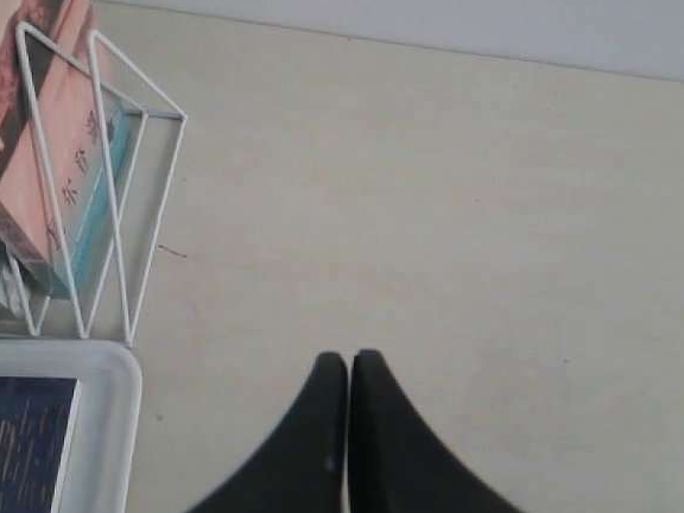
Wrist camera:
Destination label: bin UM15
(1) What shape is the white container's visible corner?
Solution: Rounded
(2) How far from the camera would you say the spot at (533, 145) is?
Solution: around 49.8cm
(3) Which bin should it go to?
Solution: Bin UM15
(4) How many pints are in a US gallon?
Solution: 8 pints
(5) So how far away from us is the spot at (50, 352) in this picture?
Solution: around 38.5cm
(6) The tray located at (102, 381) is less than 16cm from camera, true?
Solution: no
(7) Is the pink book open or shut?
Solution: Shut
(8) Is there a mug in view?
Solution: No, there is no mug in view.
